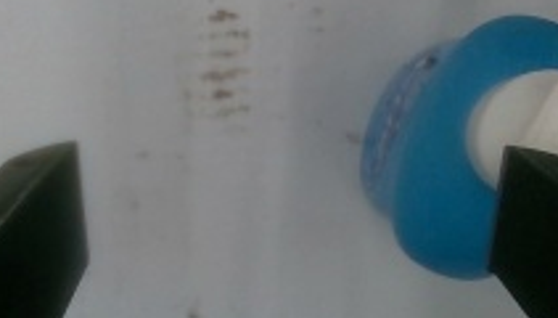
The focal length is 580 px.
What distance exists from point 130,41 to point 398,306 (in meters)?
0.223

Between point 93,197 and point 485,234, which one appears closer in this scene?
point 485,234

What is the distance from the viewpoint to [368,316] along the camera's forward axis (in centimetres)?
34.5

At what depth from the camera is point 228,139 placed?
0.341 metres

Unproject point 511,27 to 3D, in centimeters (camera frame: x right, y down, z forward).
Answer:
(6.7, -3.8, 17.2)

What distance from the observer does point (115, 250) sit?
35.2 cm

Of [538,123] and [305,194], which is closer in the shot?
[538,123]

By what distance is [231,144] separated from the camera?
34.1 centimetres

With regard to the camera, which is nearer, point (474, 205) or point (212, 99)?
point (474, 205)

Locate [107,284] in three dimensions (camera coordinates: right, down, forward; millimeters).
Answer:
(-109, 79, 355)

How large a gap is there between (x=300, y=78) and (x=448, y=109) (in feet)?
0.566

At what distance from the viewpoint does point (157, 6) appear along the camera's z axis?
0.337 meters

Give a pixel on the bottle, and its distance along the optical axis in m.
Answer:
(429, 160), 0.175 m

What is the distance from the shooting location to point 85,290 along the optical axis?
1.168ft

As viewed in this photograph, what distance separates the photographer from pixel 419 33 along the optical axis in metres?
0.329

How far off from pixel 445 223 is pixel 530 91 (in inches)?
1.96

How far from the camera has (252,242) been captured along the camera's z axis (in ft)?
1.134
